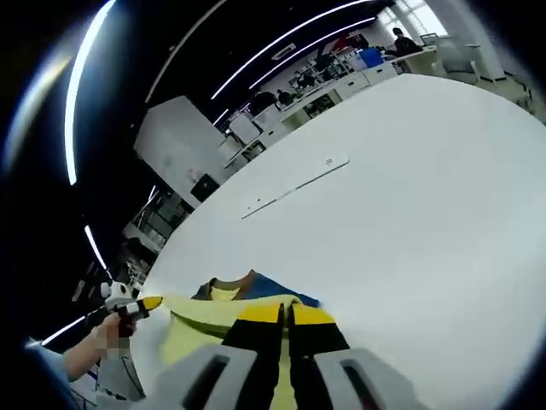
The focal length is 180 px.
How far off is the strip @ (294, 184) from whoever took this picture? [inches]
14.9 inches
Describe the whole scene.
A gripper with yellow-marked tips reaches over a large white table in an office, where a yellow garment with blue and brown parts lies near the table's edge. A hand at the left holds another device with a yellow tip near the garment. Desks, chairs and people are visible in the background under long ceiling lights.
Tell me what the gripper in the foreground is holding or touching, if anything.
It appears to be touching or gripping the yellow fabric.
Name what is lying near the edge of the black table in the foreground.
The table is white; a garment lies there.
